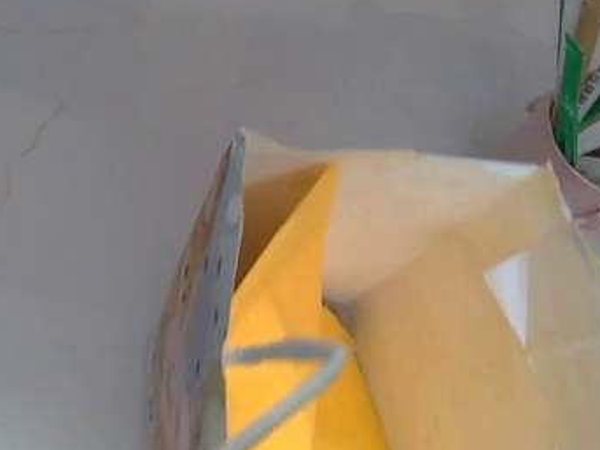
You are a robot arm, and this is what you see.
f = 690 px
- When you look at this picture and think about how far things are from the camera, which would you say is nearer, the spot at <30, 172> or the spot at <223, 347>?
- The spot at <223, 347>
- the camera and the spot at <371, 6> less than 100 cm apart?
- Yes
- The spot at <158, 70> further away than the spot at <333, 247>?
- Yes
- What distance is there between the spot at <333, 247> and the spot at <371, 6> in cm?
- 33.6 cm
